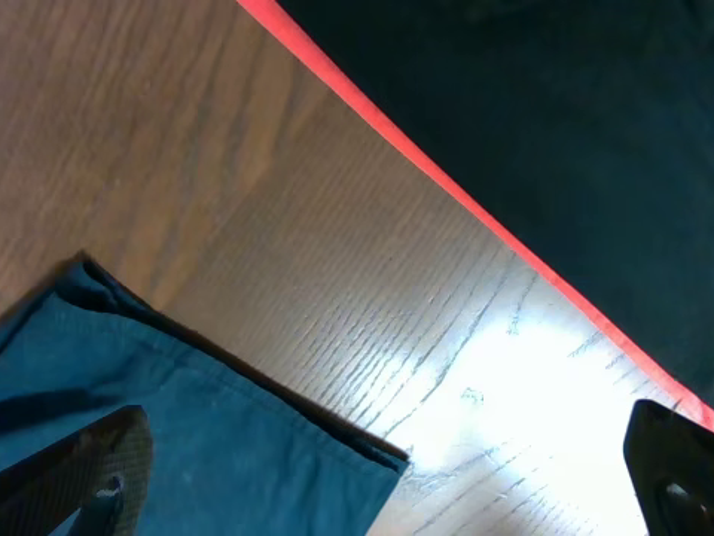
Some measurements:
Question: Depth to point (x=621, y=225), please. Measure in cm. A rough figure will do.
Answer: 27 cm

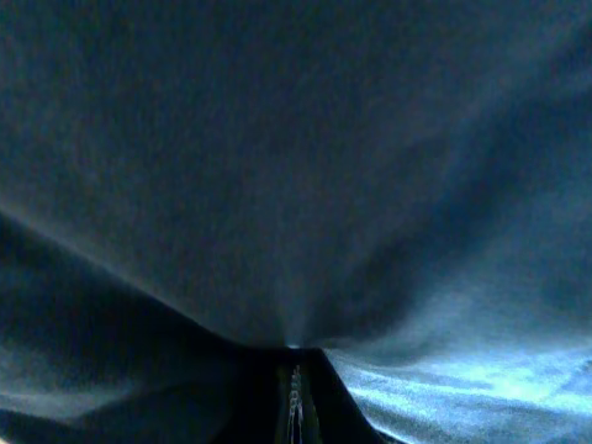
Question: Depth to point (x=530, y=33), please. Measure in cm. A rough figure will do.
Answer: 6 cm

